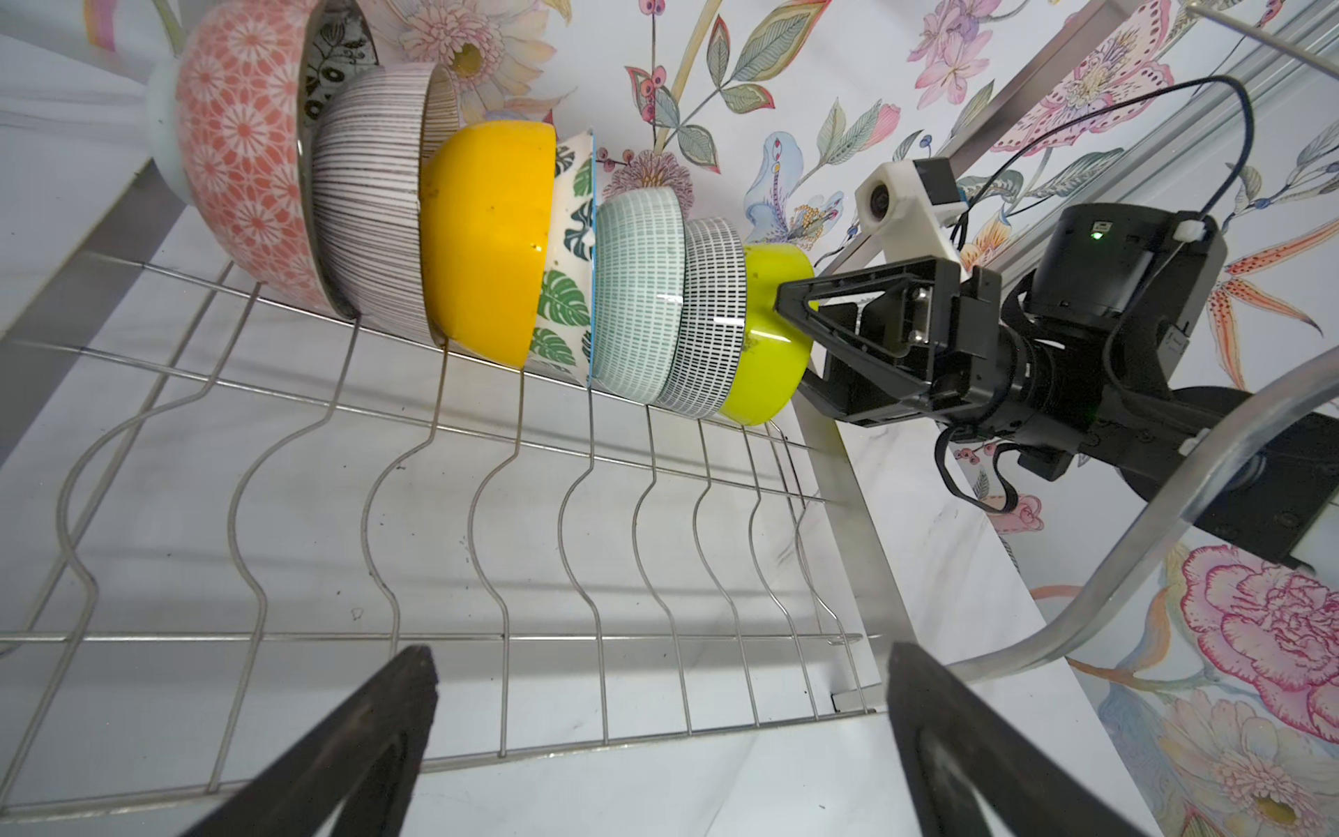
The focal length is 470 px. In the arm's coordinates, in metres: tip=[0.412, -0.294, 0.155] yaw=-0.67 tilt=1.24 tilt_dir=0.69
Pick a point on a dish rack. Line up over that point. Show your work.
Dish rack: pixel (323, 492)
Spot straight below the gripper: (479, 756)
Gap right in the picture ≈ -0.089 m
Gap up in the picture ≈ 0.084 m
Picture right, in the arm's axes = (cos(yaw), sin(yaw)) = (cos(-0.67), sin(-0.67)) = (0.784, -0.621)
Picture up, in the arm's axes = (-sin(yaw), cos(yaw)) = (0.621, 0.784)
Move = gap right × picture right + gap up × picture up = -0.089 × (0.784, -0.621) + 0.084 × (0.621, 0.784) = (-0.018, 0.121) m
Goal = tip + move = (0.412, -0.294) + (-0.018, 0.121) = (0.394, -0.173) m
Length of the move = √((-0.018)² + 0.121²) = 0.122 m
Lined up to begin with (within 0.02 m)? 0.122 ≥ 0.02, so no
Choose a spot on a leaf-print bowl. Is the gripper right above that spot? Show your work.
Leaf-print bowl: pixel (560, 341)
Spot straight below the gripper: (479, 756)
Gap right in the picture ≈ -0.020 m (measured in the arm's xy plane; from this camera angle, the point appears right of the landing spot)
Gap up in the picture ≈ 0.138 m
Picture right, in the arm's axes = (cos(yaw), sin(yaw)) = (cos(-0.67), sin(-0.67)) = (0.784, -0.621)
Picture up, in the arm's axes = (-sin(yaw), cos(yaw)) = (0.621, 0.784)
Move = gap right × picture right + gap up × picture up = -0.020 × (0.784, -0.621) + 0.138 × (0.621, 0.784) = (0.070, 0.121) m
Goal = tip + move = (0.412, -0.294) + (0.070, 0.121) = (0.482, -0.173) m
Length of the move = √(0.070² + 0.121²) = 0.140 m
Lined up (within 0.02 m)? 0.140 ≥ 0.02, so no
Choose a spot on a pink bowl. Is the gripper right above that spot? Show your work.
Pink bowl: pixel (272, 56)
Spot straight below the gripper: (479, 756)
Gap right in the picture ≈ -0.137 m
Gap up in the picture ≈ 0.152 m
Picture right, in the arm's axes = (cos(yaw), sin(yaw)) = (cos(-0.67), sin(-0.67)) = (0.784, -0.621)
Picture up, in the arm's axes = (-sin(yaw), cos(yaw)) = (0.621, 0.784)
Move = gap right × picture right + gap up × picture up = -0.137 × (0.784, -0.621) + 0.152 × (0.621, 0.784) = (-0.013, 0.204) m
Goal = tip + move = (0.412, -0.294) + (-0.013, 0.204) = (0.399, -0.090) m
Length of the move = √((-0.013)² + 0.204²) = 0.204 m
Lined up (within 0.02 m)? 0.204 ≥ 0.02, so no
